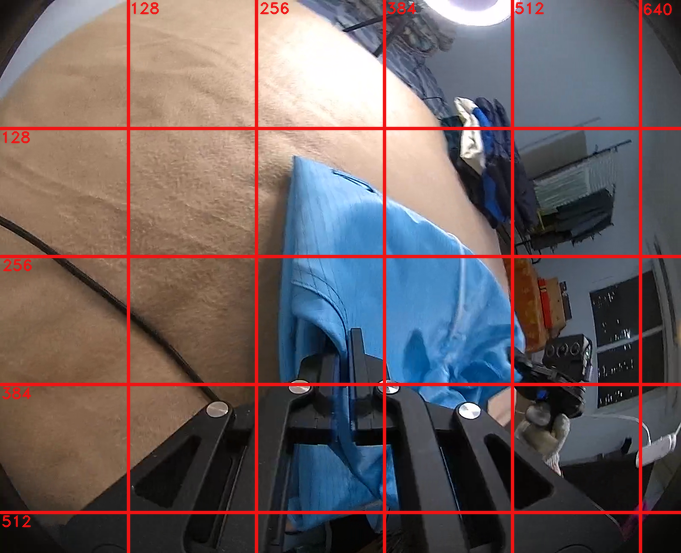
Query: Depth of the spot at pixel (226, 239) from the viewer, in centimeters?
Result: Approximately 14.7 cm
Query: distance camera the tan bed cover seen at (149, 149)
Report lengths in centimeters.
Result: Approximately 11.9 cm
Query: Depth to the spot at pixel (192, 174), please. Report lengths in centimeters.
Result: Approximately 13.8 cm
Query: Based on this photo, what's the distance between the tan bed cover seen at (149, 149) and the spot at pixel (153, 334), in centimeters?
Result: Approximately 11.3 cm
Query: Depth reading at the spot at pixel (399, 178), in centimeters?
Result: Approximately 33.6 cm
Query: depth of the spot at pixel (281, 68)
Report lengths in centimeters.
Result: Approximately 22.9 cm
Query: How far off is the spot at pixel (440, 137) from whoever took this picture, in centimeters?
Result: Approximately 57.4 cm
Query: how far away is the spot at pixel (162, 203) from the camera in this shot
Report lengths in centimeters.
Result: Approximately 12.1 cm
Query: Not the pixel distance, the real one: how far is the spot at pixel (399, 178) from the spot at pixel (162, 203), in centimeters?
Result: Approximately 29.4 cm
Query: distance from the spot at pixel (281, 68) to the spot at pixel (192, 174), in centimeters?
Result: Approximately 19.4 cm
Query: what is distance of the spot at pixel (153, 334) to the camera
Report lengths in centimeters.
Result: Approximately 10.2 cm
